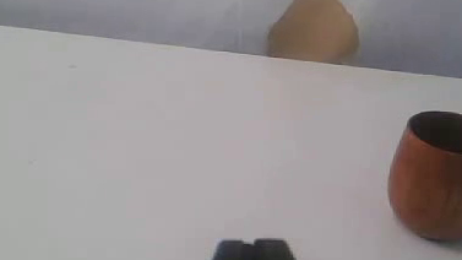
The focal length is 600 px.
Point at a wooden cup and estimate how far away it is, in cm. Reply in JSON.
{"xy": [446, 178], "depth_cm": 33.6}
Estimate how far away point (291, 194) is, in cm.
40.6
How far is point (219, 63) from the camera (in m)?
0.603
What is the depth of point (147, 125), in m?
0.475
